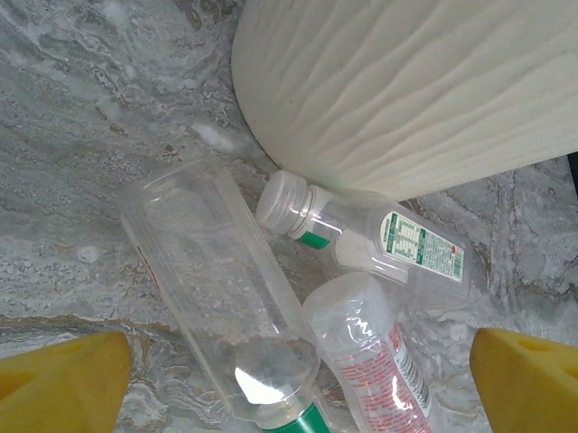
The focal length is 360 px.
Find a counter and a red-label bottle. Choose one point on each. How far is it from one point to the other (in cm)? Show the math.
Counter: pixel (80, 135), depth ~ 21.9 cm
Red-label bottle: pixel (365, 356), depth ~ 21.4 cm
Offset across the image ~ 22.2 cm
Depth offset = 21.9 - 21.4 = 0.5 cm
Total distance = sqrt(offset across the image**2 + depth offset**2) = sqrt(22.2**2 + 0.5**2) = 22.2 cm
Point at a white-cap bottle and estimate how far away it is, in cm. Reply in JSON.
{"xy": [369, 242], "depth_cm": 23.2}
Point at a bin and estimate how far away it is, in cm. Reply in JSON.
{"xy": [407, 80], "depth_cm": 15.4}
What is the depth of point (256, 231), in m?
0.194
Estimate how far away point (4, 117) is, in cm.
20.3
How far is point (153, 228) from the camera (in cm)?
17.6
